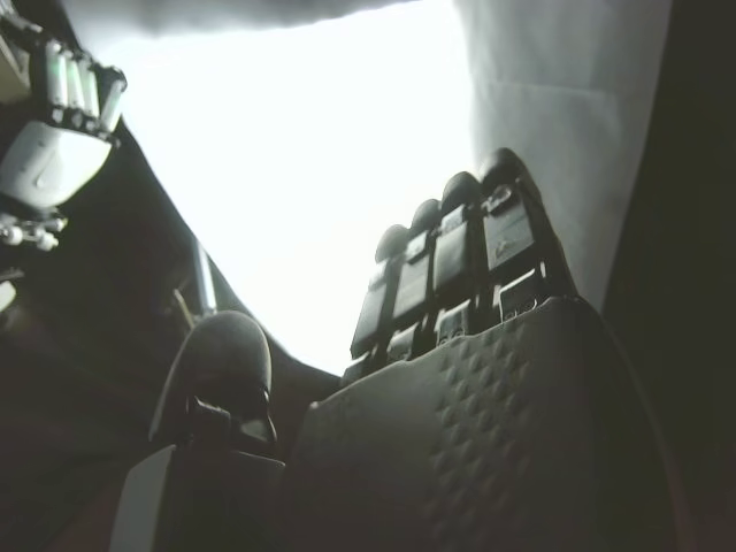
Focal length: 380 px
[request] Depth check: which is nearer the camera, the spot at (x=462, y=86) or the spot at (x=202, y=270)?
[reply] The spot at (x=462, y=86)
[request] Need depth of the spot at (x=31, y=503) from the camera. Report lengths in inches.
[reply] 29.2 in
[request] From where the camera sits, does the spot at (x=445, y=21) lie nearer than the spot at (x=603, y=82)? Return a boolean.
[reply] False
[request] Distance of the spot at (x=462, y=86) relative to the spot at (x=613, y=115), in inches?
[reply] 4.5 in
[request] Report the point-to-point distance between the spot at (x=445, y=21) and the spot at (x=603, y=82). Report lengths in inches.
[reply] 4.7 in
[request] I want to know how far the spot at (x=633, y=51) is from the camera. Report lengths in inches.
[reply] 8.7 in
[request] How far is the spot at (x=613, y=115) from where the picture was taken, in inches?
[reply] 9.7 in
